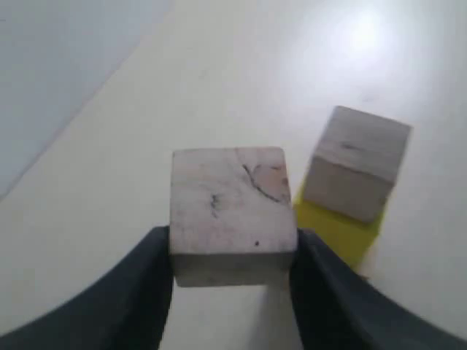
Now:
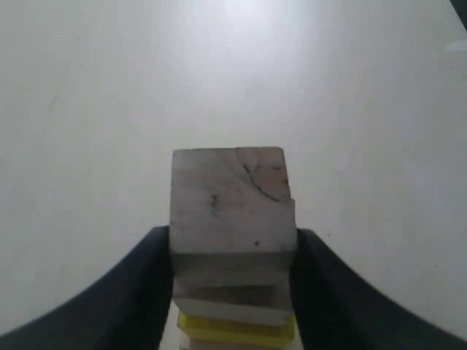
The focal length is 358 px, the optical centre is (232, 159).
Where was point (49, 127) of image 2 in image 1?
[196, 89]
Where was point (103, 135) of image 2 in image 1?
[235, 104]
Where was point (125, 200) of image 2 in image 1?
hidden
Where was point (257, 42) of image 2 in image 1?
[381, 59]
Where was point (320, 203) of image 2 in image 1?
[413, 198]
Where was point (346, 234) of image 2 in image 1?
[432, 229]
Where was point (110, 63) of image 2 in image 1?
[251, 52]
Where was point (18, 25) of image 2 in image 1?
[186, 13]
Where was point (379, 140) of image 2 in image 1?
out of view
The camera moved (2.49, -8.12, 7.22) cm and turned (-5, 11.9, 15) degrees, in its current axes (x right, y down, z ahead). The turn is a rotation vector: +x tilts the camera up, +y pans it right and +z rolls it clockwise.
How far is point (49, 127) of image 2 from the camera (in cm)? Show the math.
Match in image 1: (196, 89)
Lens distortion: small
Corrected for the turn = (196, 89) rotated by (5, -11.9, -15) degrees = (95, 75)
Parallax in y = 75 - 127 = -52 px
Pixels from centre = 75 - 159 = -84 px
Depth = (focal length × move down - pixels from centre × move ahead) / parallax = (358 × (-8.12) - (-84) × 7.22) / (-52) = (-2906.96 - (-606.48)) / (-52) = -2300.48 / (-52) = 44.2 cm
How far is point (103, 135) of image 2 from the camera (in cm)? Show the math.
Match in image 1: (235, 104)
Lens distortion: small
Corrected for the turn = (235, 104) rotated by (5, -11.9, -15) degrees = (141, 81)
Parallax in y = 81 - 135 = -54 px
Pixels from centre = 81 - 159 = -78 px
Depth = (focal length × move down - pixels from centre × move ahead) / parallax = (358 × (-8.12) - (-78) × 7.22) / (-54) = (-2906.96 - (-563.16)) / (-54) = -2343.8 / (-54) = 43.4 cm
